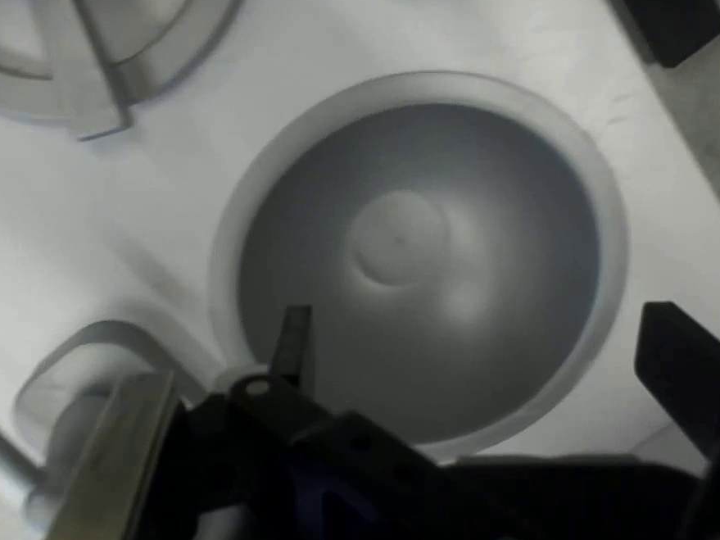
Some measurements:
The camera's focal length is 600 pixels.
pixel (402, 150) observed depth (mm): 226
sensor-to-pixel (83, 514) distance (mm): 87
pixel (525, 180) depth value (mm): 231
pixel (220, 360) depth (from camera) (mm): 244
distance from camera to pixel (624, 392) (mm): 259
range to pixel (655, 144) (mm): 227
